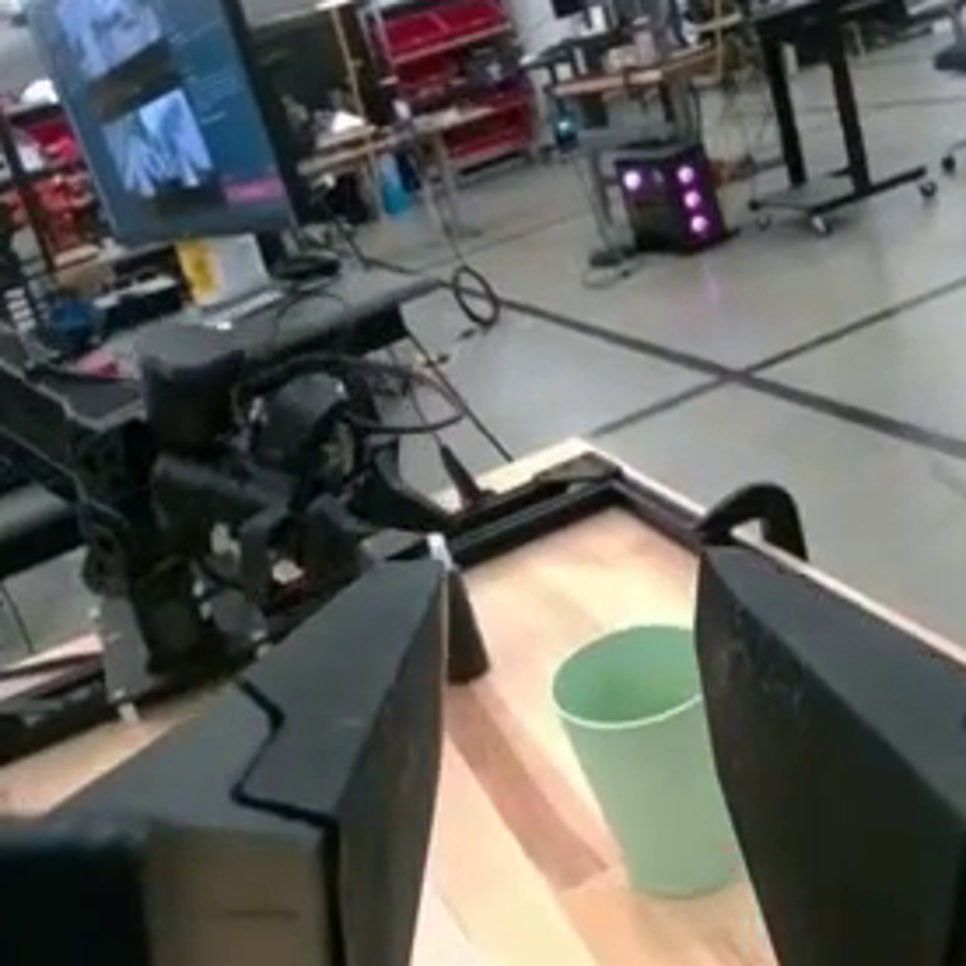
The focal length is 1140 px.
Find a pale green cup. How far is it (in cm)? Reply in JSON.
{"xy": [628, 684], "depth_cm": 55.8}
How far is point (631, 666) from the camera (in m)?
0.557
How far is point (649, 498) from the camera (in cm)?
91.8
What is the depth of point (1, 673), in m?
0.943
